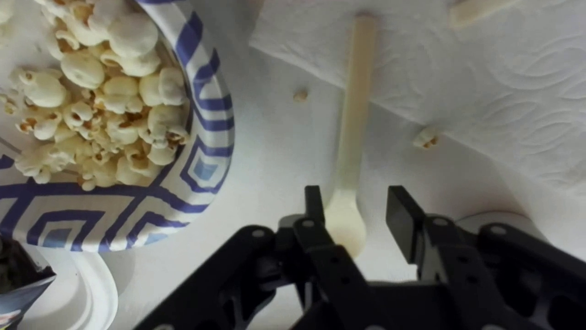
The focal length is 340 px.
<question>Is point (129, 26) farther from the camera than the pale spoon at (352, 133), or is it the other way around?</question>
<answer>the pale spoon at (352, 133)</answer>
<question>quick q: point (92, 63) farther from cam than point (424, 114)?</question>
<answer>no</answer>
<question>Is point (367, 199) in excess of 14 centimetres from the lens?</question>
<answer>yes</answer>
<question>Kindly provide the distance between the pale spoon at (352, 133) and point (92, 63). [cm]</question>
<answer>11.8 centimetres</answer>
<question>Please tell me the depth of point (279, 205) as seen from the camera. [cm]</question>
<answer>19.8 centimetres</answer>
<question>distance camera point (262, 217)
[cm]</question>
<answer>20.4 centimetres</answer>
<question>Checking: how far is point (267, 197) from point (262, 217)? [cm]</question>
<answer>1.7 centimetres</answer>
